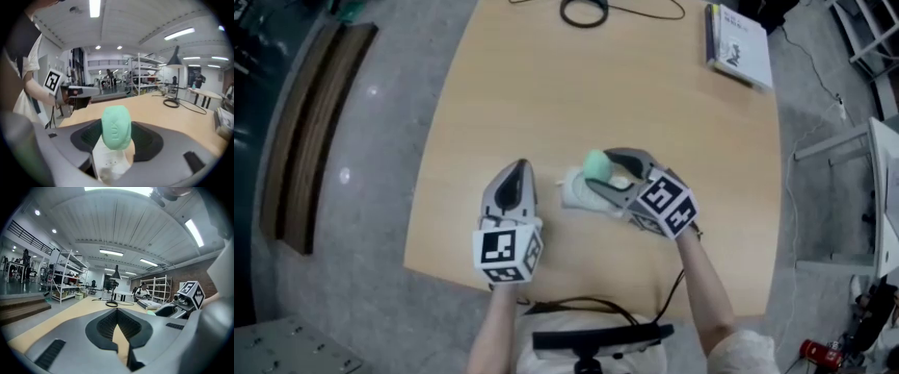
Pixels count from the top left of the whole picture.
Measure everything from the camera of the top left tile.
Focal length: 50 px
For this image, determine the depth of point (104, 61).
~7558mm.
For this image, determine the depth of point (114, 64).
~8132mm.
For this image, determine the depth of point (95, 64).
~7341mm.
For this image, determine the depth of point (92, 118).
~329mm.
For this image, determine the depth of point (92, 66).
~7286mm.
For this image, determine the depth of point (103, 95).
~2631mm.
